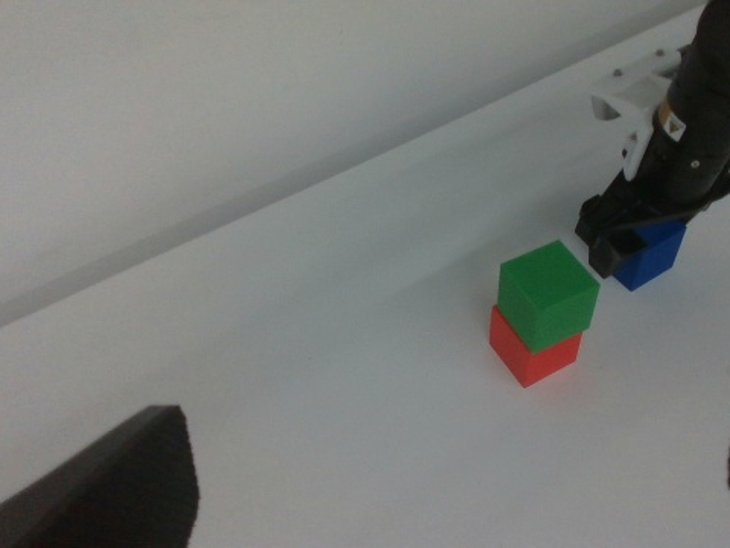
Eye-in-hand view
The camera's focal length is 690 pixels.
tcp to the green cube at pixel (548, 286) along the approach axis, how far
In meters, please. 0.322 metres.
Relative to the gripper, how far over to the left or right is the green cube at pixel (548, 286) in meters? Right 0.074 metres.
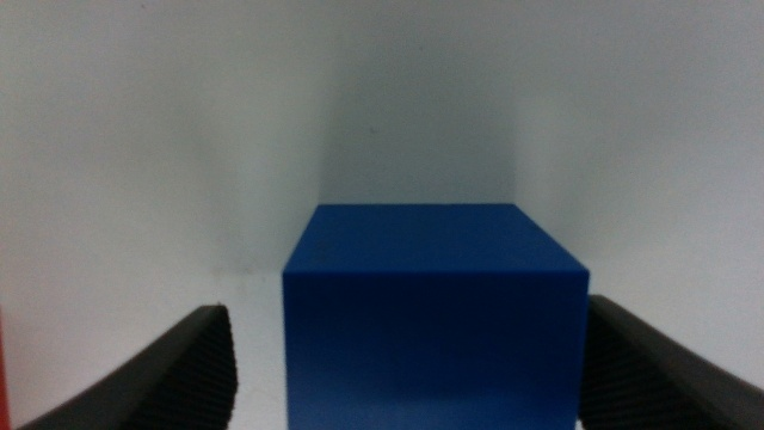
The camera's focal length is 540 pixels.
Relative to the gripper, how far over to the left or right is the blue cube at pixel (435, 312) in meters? Right 0.004 metres.
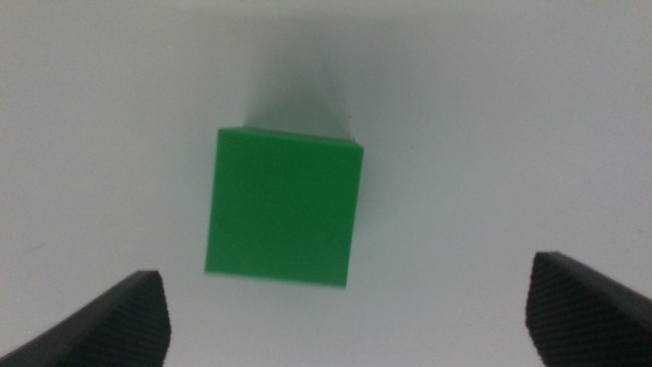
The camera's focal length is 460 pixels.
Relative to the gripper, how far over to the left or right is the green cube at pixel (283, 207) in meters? Left 0.019 metres.
